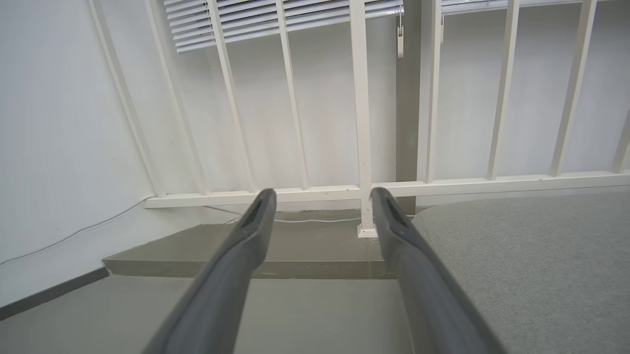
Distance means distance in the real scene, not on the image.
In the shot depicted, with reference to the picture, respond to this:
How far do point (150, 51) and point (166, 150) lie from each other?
0.358 metres

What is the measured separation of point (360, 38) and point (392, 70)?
306mm

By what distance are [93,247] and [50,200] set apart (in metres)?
0.220

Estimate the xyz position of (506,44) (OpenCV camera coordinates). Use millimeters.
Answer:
(508, -349, 613)

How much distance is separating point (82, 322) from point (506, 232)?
1140 millimetres

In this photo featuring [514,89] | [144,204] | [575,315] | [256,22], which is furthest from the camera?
[144,204]

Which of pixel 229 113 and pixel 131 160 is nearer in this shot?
pixel 131 160

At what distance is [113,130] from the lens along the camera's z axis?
32.50 inches

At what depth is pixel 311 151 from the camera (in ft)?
3.418

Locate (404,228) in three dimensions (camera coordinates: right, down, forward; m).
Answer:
(0.031, 0.018, 0.083)

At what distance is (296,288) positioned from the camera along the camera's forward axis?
2.459 ft

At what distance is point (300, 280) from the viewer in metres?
0.778

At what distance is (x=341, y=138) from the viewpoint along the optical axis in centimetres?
100.7

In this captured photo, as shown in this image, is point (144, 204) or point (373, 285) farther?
point (144, 204)

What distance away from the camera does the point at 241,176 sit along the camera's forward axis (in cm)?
111.4

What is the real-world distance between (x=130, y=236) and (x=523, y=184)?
1.392 metres

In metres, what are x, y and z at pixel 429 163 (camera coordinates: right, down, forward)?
(0.356, -0.038, 0.736)

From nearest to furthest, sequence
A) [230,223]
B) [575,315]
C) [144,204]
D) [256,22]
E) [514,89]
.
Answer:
1. [575,315]
2. [256,22]
3. [514,89]
4. [144,204]
5. [230,223]

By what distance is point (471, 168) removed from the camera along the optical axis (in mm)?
926

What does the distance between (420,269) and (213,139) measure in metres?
1.092

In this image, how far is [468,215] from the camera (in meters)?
0.427

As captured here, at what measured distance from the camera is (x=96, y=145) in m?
0.808
